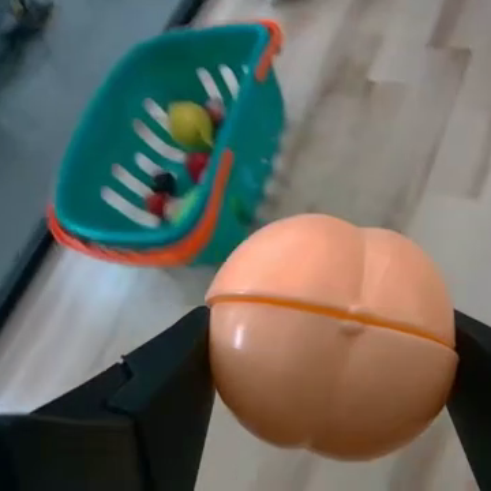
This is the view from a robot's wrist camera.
The real width of the peach-coloured round fruit at (333, 356) is roughly 51 millimeters.
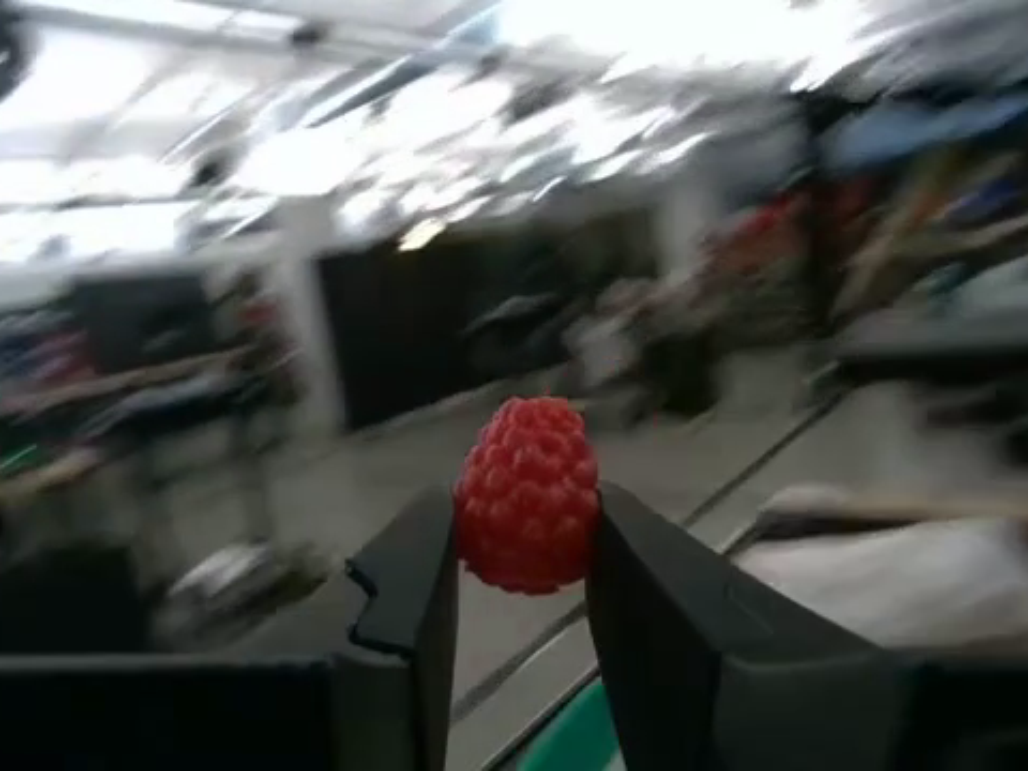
The real width of the red raspberry-like toy fruit at (530, 474) is roughly 19 millimeters.
